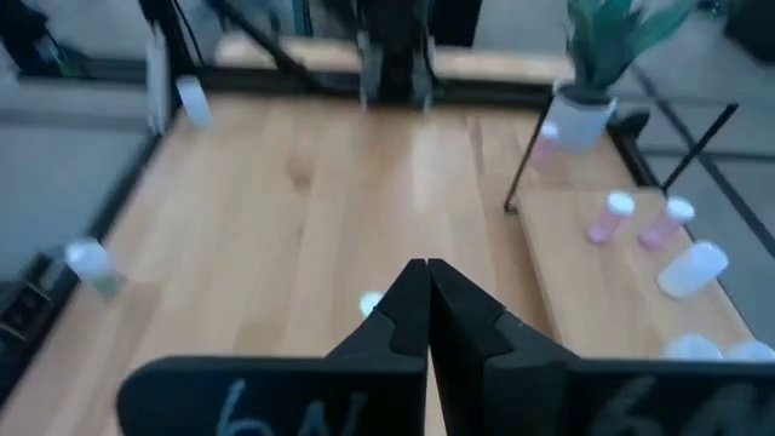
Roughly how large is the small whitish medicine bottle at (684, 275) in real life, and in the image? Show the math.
Actual size ≈ 6.6 cm
Edges: (664, 291), (720, 249)
Apparent size = √((720 − 664)² + (291 − 249)²) = 70 px
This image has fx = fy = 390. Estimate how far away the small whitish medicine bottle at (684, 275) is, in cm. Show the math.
Distance = focal length × actual size / apparent size = 390 × 6.6 / 70 = 36.8 cm
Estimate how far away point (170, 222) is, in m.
0.50
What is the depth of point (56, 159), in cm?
172.5
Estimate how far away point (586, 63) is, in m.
0.54
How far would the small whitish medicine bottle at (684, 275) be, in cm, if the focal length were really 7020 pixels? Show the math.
Distance = focal length × actual size / apparent size = 7020 × 6.6 / 70 = 661.9 cm
